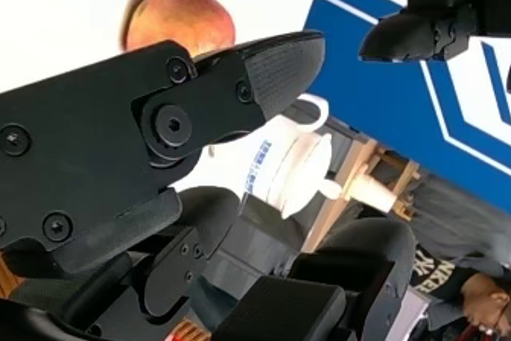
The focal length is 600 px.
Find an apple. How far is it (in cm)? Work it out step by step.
Position in the image: (187, 17)
Edge pixels: (132, 17), (233, 26)
Apparent size = √((233 − 132)² + (26 − 17)²) = 101 px
Actual size ≈ 6.5 cm
Depth = focal length × actual size / apparent size = 600 × 6.5 / 101 = 38.6 cm
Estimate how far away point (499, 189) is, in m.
1.212
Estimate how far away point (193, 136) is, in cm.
9.1
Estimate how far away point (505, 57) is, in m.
1.076
